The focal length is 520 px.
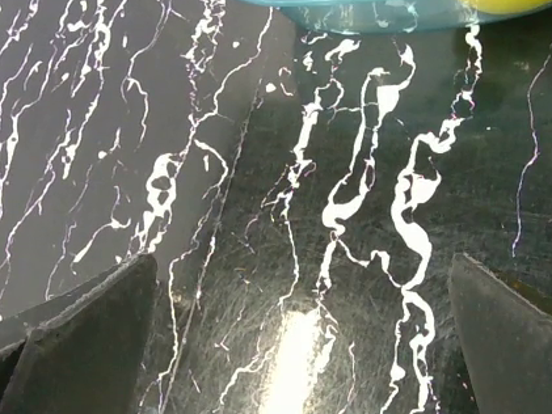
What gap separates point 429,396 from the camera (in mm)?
248

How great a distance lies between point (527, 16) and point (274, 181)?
0.176 m

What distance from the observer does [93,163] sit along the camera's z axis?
0.383 metres

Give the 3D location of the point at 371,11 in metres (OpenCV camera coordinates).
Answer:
(0.049, -0.101, 0.260)

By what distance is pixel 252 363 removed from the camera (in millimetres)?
290

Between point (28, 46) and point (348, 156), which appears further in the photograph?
point (28, 46)

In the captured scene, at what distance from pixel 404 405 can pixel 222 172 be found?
17.7 cm

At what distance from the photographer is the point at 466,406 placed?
240 mm

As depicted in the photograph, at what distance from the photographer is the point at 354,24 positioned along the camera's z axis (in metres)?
0.290

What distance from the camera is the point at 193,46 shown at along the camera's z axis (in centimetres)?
37.7

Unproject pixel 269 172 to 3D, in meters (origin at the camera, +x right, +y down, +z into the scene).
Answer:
(-0.004, -0.022, 0.321)

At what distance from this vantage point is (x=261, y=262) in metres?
0.306

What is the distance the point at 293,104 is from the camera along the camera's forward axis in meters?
0.328

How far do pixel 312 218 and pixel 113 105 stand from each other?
0.622 feet

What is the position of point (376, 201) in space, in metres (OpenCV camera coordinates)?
(0.057, -0.003, 0.288)

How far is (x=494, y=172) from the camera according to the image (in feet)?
0.872

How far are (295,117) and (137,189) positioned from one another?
0.399 ft

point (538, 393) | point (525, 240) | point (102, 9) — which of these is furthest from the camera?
point (102, 9)

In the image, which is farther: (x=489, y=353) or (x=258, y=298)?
(x=258, y=298)

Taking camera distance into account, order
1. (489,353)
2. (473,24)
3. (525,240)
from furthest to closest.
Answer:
(473,24) → (525,240) → (489,353)

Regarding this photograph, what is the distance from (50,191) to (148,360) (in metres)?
0.158

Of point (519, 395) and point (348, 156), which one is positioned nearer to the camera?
point (519, 395)

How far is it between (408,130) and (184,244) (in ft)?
0.510
